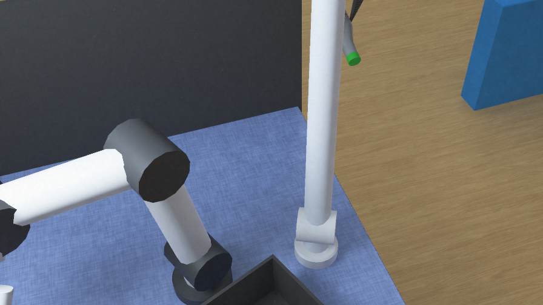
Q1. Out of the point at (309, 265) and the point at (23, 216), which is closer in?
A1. That would be the point at (23, 216).

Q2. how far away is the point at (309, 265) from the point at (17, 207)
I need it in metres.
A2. About 0.63 m.

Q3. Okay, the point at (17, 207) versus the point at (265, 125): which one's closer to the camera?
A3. That would be the point at (17, 207).

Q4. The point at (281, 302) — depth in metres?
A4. It's 1.23 m away.

